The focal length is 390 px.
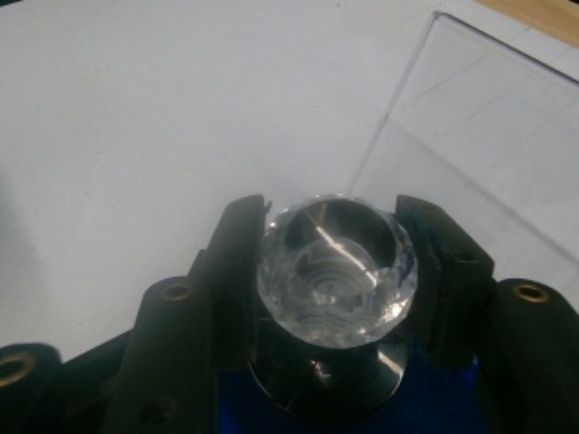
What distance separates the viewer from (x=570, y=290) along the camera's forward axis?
15.9 centimetres

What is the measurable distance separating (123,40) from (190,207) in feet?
0.512

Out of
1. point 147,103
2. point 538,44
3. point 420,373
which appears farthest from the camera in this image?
point 538,44

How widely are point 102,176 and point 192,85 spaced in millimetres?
80

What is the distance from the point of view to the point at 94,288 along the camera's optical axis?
16.5 centimetres

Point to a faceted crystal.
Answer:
(335, 270)

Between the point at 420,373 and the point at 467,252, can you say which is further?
the point at 420,373

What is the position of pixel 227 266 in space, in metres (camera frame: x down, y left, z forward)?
(0.010, 0.012, 0.076)

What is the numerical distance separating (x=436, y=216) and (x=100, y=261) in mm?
144

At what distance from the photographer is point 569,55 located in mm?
251

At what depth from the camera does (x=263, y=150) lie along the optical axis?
0.208 m

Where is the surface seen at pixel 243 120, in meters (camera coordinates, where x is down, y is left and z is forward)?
(-0.054, 0.026, 0.222)

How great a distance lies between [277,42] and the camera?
10.43 inches

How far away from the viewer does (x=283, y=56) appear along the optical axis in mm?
256

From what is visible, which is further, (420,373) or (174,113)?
(174,113)

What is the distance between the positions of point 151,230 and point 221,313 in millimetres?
116

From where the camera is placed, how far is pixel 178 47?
0.263m

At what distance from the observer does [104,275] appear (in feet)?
0.553
